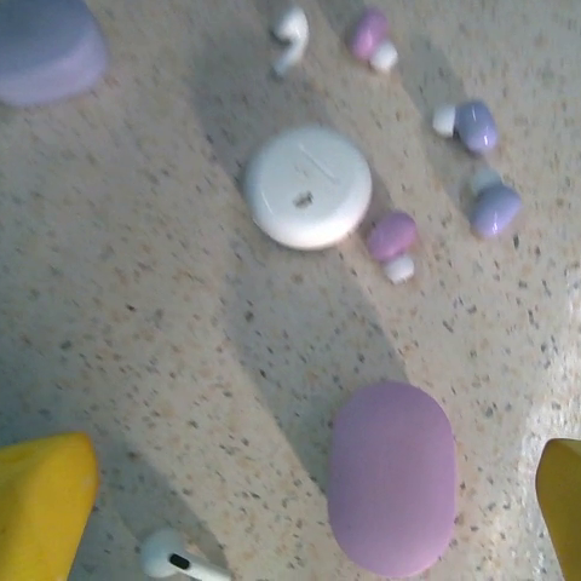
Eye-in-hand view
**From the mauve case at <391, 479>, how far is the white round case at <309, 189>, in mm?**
around 104 millimetres

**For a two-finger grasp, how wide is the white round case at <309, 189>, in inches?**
around 1.9 inches

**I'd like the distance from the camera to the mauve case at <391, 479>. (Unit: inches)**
around 5.8 inches

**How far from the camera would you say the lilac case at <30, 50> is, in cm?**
around 18.9 centimetres

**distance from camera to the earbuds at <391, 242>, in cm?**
around 17.8 centimetres

